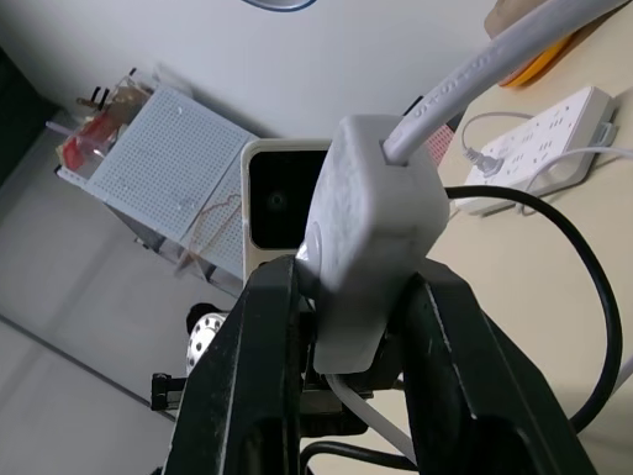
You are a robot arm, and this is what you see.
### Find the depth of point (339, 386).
11.3cm

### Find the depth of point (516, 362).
6.6cm

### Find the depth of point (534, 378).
6.5cm

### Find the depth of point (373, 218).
7.3cm

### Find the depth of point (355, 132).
7.6cm

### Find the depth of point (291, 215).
18.6cm

